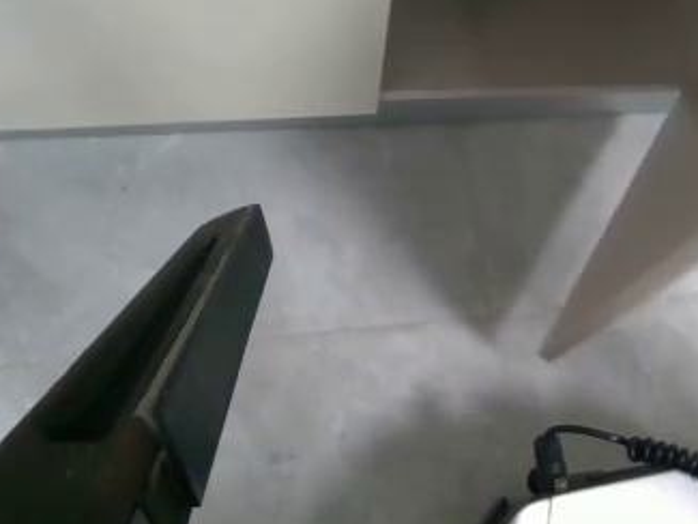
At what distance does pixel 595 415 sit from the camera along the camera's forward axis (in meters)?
0.78

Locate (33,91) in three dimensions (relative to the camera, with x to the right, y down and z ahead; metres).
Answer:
(-0.285, -0.158, 0.699)

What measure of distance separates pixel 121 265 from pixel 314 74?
1.038 feet

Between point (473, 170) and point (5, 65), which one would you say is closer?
point (5, 65)

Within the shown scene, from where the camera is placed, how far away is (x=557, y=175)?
888 millimetres

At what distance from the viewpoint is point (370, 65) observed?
713mm

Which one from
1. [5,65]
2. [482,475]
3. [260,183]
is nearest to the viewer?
[5,65]

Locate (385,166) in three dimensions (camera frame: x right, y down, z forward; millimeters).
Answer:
(50, -120, 884)

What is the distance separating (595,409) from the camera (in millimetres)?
783

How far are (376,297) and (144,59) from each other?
1.155 ft

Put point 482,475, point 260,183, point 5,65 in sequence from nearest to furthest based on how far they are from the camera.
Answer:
point 5,65
point 482,475
point 260,183

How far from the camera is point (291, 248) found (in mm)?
848

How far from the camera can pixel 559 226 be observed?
865mm

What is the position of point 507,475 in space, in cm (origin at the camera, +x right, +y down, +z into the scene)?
(17.8, 23.9, 75.6)

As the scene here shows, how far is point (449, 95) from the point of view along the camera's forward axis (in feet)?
2.51

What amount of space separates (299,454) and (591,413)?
33.5 cm

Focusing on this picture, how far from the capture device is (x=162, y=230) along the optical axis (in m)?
0.85

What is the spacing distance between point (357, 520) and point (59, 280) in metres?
0.42

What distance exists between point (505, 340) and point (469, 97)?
0.939 feet

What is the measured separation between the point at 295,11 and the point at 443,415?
45.0 cm

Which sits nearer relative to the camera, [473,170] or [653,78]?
[653,78]

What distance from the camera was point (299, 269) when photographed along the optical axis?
0.84 meters
